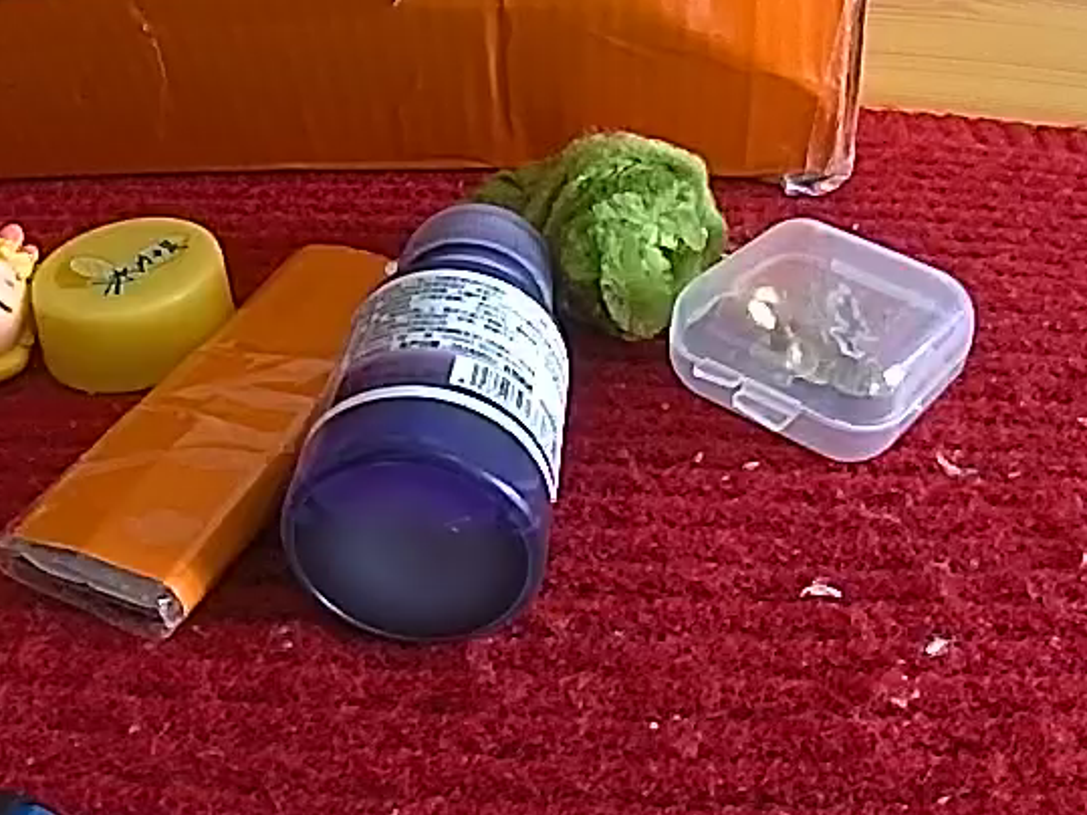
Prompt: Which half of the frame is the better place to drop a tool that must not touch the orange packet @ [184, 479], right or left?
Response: Right.

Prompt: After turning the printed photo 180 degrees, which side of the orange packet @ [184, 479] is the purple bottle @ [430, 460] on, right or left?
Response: Left.

